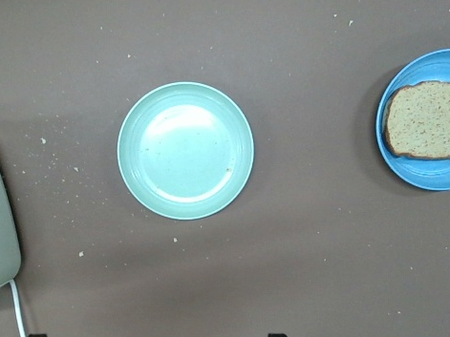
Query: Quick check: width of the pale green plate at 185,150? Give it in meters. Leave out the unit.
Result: 0.198
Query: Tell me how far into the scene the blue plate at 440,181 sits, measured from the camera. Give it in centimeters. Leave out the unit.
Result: 54.9
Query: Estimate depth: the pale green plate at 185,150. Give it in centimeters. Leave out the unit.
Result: 55.4
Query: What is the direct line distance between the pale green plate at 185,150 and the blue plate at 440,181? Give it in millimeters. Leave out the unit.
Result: 383
